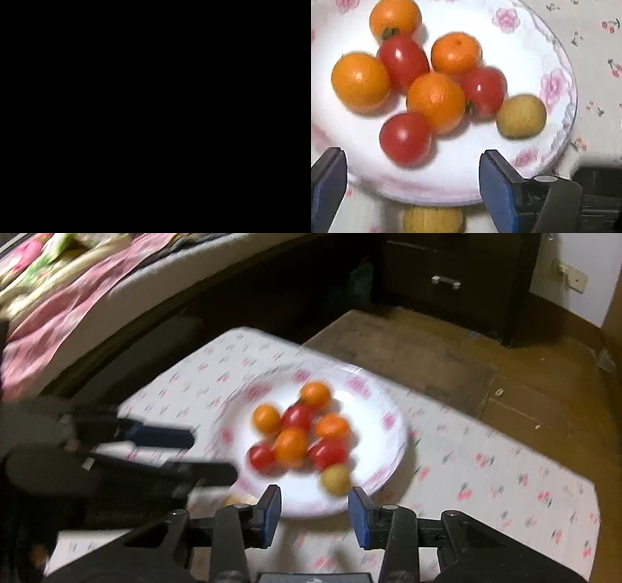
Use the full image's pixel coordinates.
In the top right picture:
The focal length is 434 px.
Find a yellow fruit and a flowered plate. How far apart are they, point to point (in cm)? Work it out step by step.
Yellow fruit: pixel (433, 226), depth ≈ 19.8 cm
Flowered plate: pixel (556, 87), depth ≈ 26.5 cm
Difference in the image plane ≈ 10.3 cm
Depth difference = 26.5 - 19.8 = 6.7 cm
Straight-line distance = sqrt(difference in the image plane^2 + depth difference^2) = sqrt(10.3^2 + 6.7^2) = 12.3 cm
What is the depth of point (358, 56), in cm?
24.5
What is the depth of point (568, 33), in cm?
33.5
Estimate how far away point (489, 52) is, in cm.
30.1
